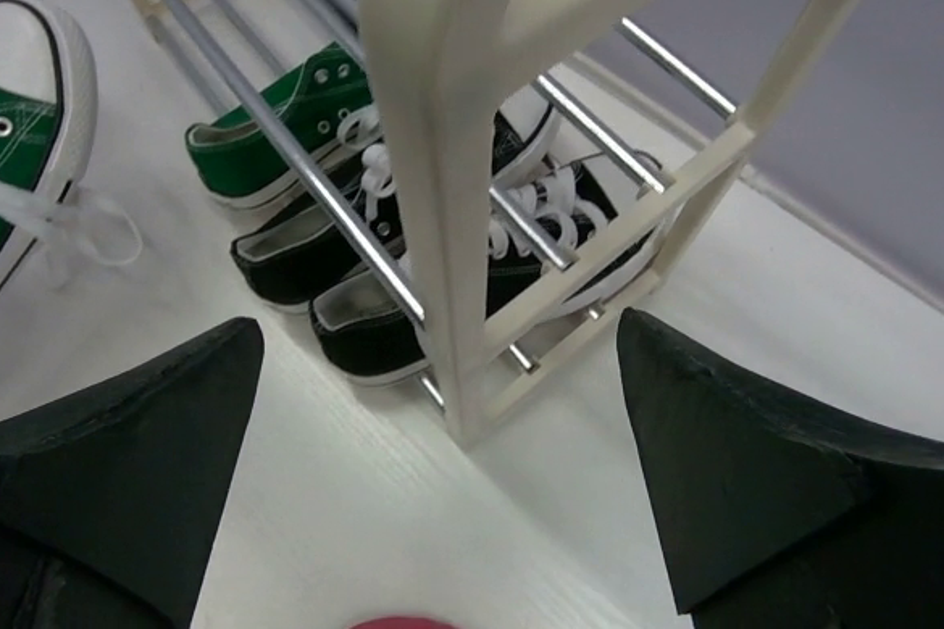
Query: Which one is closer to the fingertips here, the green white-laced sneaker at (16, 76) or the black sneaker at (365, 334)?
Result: black sneaker
